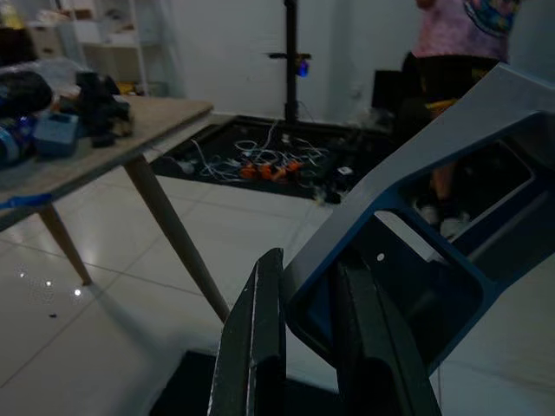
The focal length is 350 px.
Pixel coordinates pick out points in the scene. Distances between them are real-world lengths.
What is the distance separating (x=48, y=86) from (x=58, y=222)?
66.4 centimetres

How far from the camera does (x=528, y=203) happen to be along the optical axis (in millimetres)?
113

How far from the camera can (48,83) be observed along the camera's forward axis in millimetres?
595

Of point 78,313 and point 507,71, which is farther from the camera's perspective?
point 78,313

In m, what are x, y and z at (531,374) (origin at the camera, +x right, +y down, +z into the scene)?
(0.675, 0.457, 0.942)

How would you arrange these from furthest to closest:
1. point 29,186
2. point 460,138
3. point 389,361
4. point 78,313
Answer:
point 78,313, point 29,186, point 460,138, point 389,361

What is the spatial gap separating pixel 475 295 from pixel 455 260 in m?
0.012

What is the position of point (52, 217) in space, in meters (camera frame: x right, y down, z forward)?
(-0.670, 0.043, 1.057)

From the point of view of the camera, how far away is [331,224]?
9.8 centimetres

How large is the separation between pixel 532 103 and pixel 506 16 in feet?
5.001

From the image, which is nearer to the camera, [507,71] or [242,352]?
[242,352]

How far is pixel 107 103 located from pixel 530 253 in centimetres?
64.7

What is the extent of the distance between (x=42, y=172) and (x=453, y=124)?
525 mm

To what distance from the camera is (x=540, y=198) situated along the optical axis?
0.111 m

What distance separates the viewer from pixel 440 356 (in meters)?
0.106

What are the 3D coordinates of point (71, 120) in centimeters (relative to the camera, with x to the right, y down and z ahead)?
(-32.0, -12.9, 55.2)

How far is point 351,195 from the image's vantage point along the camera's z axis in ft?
0.328

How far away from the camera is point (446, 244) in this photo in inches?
3.99

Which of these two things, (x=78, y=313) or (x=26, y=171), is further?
(x=78, y=313)

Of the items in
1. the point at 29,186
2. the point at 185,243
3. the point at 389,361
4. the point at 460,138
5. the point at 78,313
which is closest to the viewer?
the point at 389,361

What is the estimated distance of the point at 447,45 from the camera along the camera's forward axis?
1.315 m

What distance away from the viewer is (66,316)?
3.967 feet
